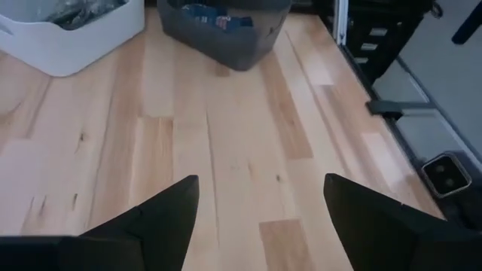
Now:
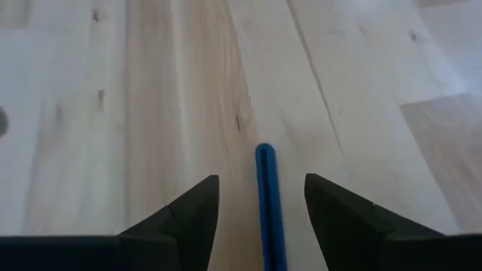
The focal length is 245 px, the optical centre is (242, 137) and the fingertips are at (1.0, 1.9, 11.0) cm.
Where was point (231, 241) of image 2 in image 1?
out of view
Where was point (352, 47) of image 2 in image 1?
[241, 180]
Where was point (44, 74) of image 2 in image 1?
[35, 177]
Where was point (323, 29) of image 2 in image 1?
[227, 164]
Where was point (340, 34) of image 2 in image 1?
[236, 169]
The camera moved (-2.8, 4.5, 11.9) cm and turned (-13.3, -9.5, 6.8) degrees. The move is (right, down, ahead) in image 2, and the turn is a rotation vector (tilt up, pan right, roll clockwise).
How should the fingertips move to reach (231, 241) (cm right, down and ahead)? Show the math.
In image 1: out of view, so can't triangulate
Estimated depth ≈ 12.3 cm
Right of the camera = (x − centre x) × depth / focal length = (231 − 242) × 12.3 / 245 = -0.6 cm
Down from the camera = (y − centre y) × depth / focal length = (241 − 137) × 12.3 / 245 = 5.2 cm
From the fingertips = (right, down, depth) − fingertips = (-0.6, 5.2, 12.3) − (1.0, 1.9, 11.0) = (-1.6, 3.3, 1.3) cm
Between the fingers? no
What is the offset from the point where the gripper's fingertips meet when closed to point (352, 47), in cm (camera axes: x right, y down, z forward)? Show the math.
In image 1: (241, 180)
Lens distortion: small
With the camera's turn undone = (241, 180) rotated by (13.3, 9.5, -6.8) degrees = (284, 120)
Disparity in y = 120 − 47 = 73 px
Pixels from centre = 120 − 137 = -17 px
Depth = (focal length × move down − pixels from centre × move ahead) / disparity = (245 × 4.5 − (-17) × 11.9) / 73 = (1102.5 − (-202.3)) / 73 = 1304.8 / 73 = 17.9 cm
Right of the camera = (x − centre x) × depth / focal length = (352 − 242) × 17.9 / 245 = 8.0 cm
Down from the camera = (y − centre y) × depth / focal length = (47 − 137) × 17.9 / 245 = -6.6 cm
From the fingertips = (right, down, depth) − fingertips = (8.0, -6.6, 17.9) − (1.0, 1.9, 11.0) = (7.0, -8.5, 6.9) cm
Between the fingers? no
